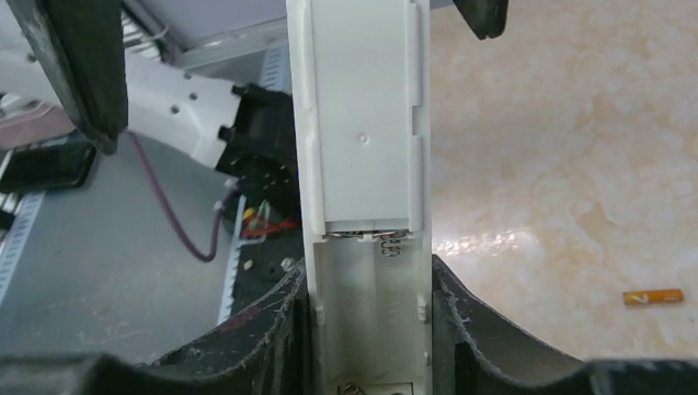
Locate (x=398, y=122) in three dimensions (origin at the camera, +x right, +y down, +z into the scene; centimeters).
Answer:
(1.1, -1.6, 10.3)

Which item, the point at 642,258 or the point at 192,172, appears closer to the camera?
the point at 642,258

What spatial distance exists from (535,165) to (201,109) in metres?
0.316

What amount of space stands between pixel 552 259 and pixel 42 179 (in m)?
0.705

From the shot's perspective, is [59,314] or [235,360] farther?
[59,314]

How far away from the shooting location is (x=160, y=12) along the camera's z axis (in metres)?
0.722

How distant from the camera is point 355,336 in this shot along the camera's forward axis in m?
0.115

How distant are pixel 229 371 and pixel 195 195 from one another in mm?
580

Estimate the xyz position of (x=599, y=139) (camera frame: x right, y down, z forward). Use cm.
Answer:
(24.7, -5.7, 44.6)

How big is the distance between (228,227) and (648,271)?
0.435 m

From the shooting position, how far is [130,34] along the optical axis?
28.17 inches

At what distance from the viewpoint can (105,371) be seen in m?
0.038

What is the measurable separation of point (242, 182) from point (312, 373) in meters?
0.355

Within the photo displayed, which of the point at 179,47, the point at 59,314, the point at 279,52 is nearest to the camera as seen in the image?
the point at 59,314

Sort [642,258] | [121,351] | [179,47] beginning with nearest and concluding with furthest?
[642,258] → [121,351] → [179,47]

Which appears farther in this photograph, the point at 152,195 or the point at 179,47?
the point at 179,47

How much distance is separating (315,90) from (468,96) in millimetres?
459

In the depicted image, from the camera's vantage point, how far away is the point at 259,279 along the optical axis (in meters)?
0.512

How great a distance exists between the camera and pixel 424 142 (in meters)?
0.104

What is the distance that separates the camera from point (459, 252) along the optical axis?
0.449 m

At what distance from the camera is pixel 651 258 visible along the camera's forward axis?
1.249ft

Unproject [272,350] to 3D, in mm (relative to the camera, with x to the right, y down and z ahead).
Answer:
(-12, 25, 79)

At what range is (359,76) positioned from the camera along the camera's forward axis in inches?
3.98
